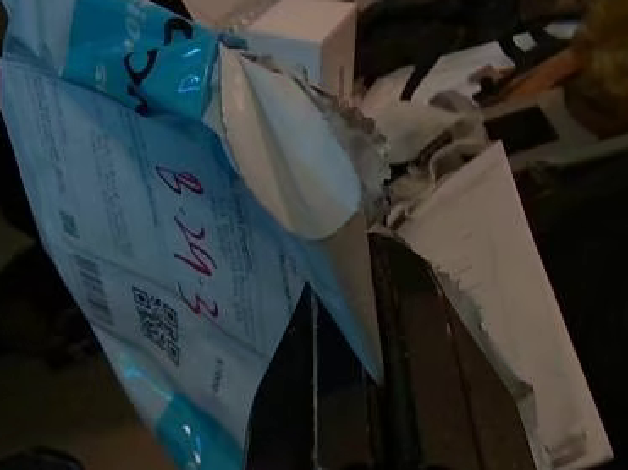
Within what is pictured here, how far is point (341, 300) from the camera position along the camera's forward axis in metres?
0.08

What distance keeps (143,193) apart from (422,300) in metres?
0.07

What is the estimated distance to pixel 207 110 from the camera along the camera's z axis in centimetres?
9.2

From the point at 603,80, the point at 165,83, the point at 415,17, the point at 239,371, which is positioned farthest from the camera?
the point at 415,17

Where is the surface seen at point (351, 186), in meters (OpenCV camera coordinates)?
(0.004, -0.006, 0.077)

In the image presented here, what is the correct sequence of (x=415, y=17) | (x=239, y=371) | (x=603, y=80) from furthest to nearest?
(x=415, y=17)
(x=603, y=80)
(x=239, y=371)

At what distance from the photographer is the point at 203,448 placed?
16.2 cm

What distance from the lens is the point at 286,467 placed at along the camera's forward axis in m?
0.07

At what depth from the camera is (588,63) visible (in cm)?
30.2

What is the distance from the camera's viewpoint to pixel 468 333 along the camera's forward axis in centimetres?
8.0

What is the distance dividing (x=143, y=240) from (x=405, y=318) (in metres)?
0.08

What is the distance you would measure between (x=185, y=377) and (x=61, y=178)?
0.176 ft

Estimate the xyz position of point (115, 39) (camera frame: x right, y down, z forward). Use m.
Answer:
(-0.032, -0.032, 0.109)

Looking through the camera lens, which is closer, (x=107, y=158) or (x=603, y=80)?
(x=107, y=158)

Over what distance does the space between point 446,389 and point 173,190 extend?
70mm

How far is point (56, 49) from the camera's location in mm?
124

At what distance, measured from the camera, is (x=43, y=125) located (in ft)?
0.49

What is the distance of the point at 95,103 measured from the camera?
128 mm

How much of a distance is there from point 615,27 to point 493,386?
25.1cm

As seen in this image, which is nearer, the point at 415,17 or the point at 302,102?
the point at 302,102

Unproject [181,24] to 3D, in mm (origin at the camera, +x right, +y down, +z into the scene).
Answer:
(-19, -31, 98)

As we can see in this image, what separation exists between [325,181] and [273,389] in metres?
0.02

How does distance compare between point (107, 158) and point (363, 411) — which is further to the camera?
point (107, 158)
